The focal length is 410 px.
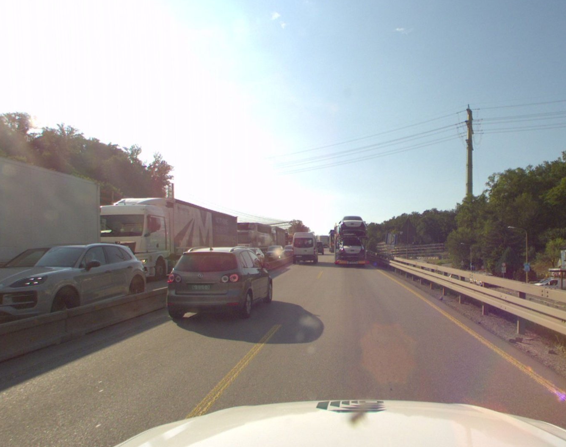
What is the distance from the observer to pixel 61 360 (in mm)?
6215

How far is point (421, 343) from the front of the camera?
6.27 meters

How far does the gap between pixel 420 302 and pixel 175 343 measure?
683 centimetres

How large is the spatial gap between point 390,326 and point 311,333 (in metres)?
1.59

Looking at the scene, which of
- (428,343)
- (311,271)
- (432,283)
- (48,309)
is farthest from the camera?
(311,271)

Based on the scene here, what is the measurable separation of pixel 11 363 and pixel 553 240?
3340 inches

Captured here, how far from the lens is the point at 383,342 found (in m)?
6.36

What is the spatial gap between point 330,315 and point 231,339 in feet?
9.24

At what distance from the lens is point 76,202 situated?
15.0 meters

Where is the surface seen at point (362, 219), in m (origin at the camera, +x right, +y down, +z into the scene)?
(5.98, -0.24, 29.49)

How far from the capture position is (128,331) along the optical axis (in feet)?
26.4

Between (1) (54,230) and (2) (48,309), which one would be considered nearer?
(2) (48,309)

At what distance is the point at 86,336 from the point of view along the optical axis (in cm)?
777

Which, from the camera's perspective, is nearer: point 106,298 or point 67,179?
point 106,298

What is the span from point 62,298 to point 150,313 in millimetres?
1892

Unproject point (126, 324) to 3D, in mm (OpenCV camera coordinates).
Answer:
(-3065, 2039, 8787)

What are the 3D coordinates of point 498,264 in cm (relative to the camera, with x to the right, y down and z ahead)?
(3145, 587, 5526)

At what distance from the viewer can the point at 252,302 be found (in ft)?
31.5

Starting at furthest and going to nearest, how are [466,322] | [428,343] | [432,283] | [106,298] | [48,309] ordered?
[432,283], [106,298], [48,309], [466,322], [428,343]

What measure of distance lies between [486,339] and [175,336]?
5.37m

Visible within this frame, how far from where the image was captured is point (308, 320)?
8.68m

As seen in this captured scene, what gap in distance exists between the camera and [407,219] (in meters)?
22.8

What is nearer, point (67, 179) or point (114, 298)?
point (114, 298)
